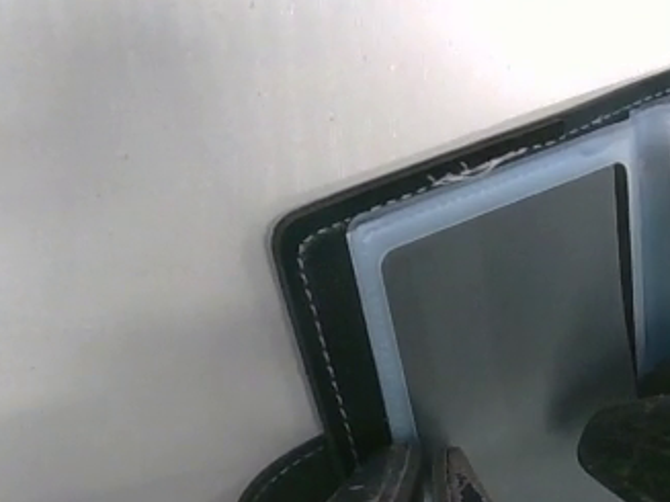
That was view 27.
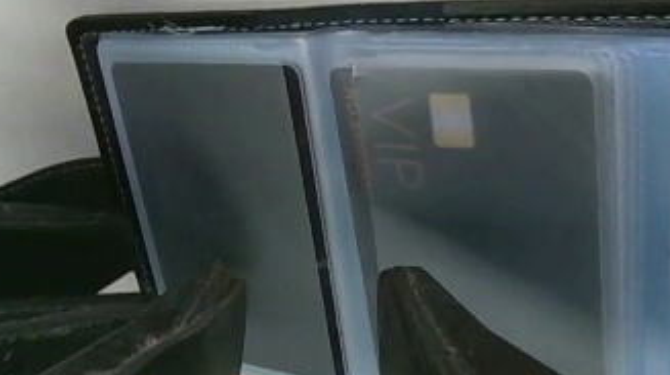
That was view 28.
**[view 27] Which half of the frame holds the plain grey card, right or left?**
right

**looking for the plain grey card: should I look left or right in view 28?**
left

